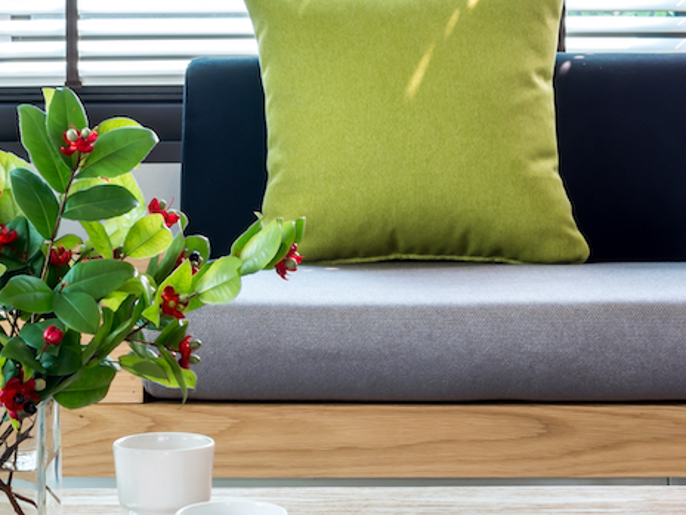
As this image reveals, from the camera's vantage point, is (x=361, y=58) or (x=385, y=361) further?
(x=361, y=58)

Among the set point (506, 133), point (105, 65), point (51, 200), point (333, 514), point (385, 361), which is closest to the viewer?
point (51, 200)

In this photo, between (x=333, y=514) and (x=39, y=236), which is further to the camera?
(x=333, y=514)

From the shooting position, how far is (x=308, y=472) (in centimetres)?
189

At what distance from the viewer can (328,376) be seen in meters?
1.89

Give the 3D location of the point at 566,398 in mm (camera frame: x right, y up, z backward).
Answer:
(350, -220, -1901)

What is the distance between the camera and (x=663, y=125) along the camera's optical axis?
8.21ft

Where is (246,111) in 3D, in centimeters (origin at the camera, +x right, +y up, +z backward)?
(-20, 30, -250)

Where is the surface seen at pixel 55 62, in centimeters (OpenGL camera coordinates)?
(-68, 46, -287)

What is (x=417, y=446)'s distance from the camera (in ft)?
6.20

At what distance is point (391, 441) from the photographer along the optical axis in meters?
1.89

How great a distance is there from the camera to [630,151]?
2.50 meters

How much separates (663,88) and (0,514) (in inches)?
75.2

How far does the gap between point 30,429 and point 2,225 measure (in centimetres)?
16

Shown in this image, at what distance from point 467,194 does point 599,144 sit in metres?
0.44

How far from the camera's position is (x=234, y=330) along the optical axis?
1.89m

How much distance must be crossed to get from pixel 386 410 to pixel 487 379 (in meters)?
0.16

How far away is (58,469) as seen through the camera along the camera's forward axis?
96 cm

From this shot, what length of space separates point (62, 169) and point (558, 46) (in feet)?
6.96

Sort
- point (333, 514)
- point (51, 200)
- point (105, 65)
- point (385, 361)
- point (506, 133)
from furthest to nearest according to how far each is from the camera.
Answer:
point (105, 65) > point (506, 133) > point (385, 361) > point (333, 514) > point (51, 200)

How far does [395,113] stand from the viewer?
2.24 metres

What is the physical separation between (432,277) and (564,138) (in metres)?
0.60
